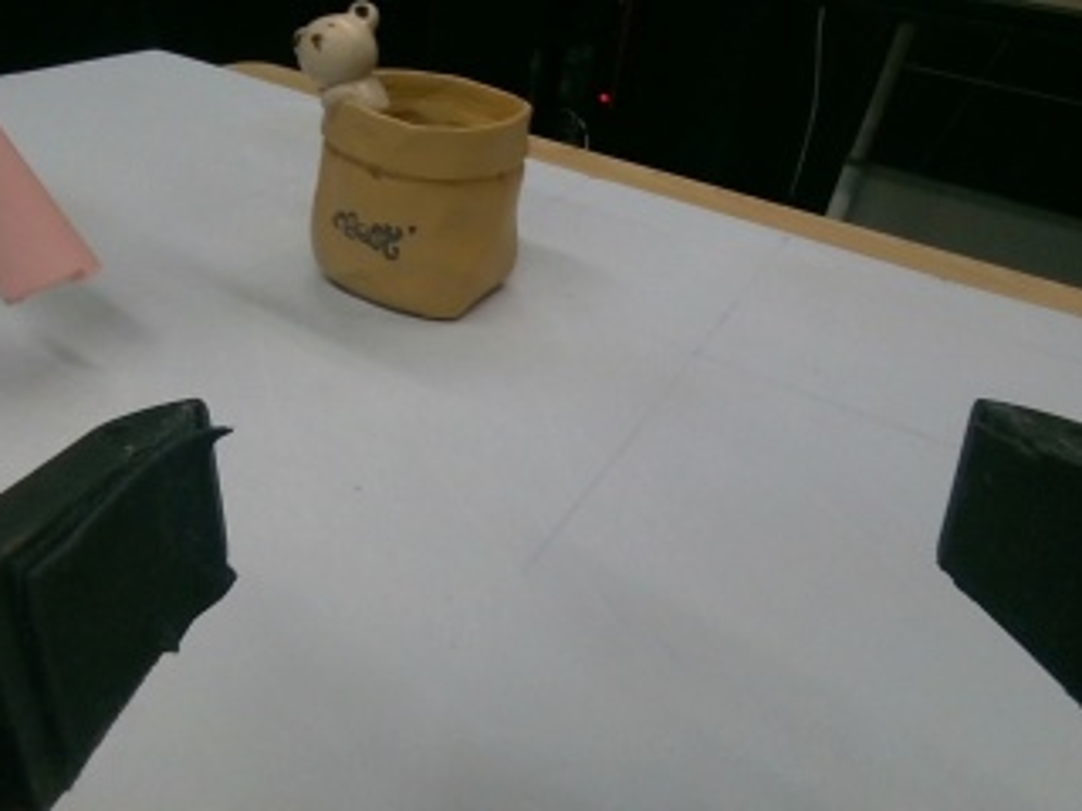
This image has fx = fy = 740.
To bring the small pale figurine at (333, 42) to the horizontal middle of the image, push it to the right.
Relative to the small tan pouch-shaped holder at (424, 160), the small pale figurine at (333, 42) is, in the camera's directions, 0.031m left, 0.039m up and 0.005m back.
